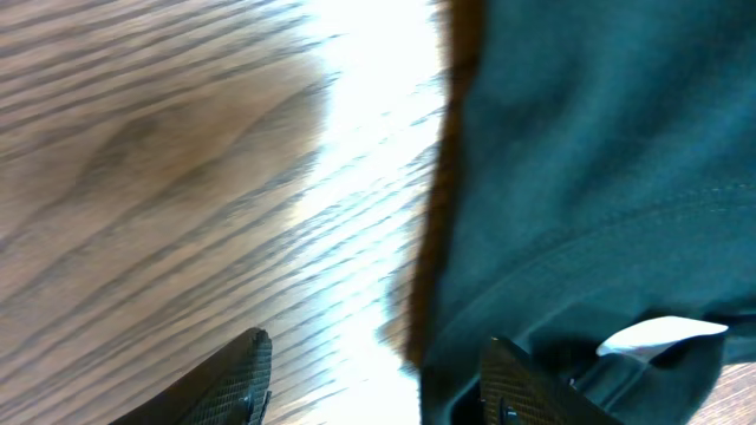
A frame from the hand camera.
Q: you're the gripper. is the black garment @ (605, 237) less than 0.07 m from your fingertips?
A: No
